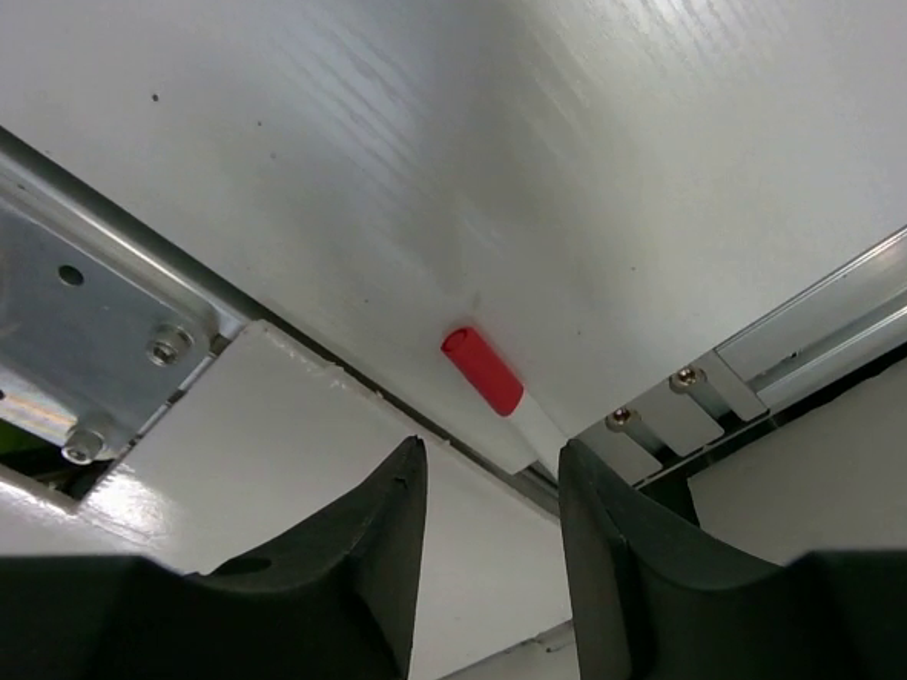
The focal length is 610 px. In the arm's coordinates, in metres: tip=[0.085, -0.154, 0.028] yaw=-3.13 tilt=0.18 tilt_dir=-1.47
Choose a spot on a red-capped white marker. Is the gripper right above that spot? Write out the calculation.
Red-capped white marker: at (465, 347)
Where the gripper would land: (494, 339)
Error right in the picture ≈ -0.009 m
Error up in the picture ≈ 0.000 m
Picture right, in the arm's axes = (cos(yaw), sin(yaw)) = (cos(-3.13), sin(-3.13)) = (-1.000, -0.012)
Picture up, in the arm's axes = (-sin(yaw), cos(yaw)) = (0.012, -1.000)
Move = error right * picture right + error up * picture up = -0.009 * (-1.000, -0.012) + 0.000 * (0.012, -1.000) = (0.009, 0.000) m
New position = tip + move = (0.085, -0.154) + (0.009, 0.000) = (0.094, -0.154) m
Length of the move = sqrt(0.009^2 + 0.000^2) = 0.009 m
Lined up (within 0.02 m)? 0.009 < 0.02, so yes
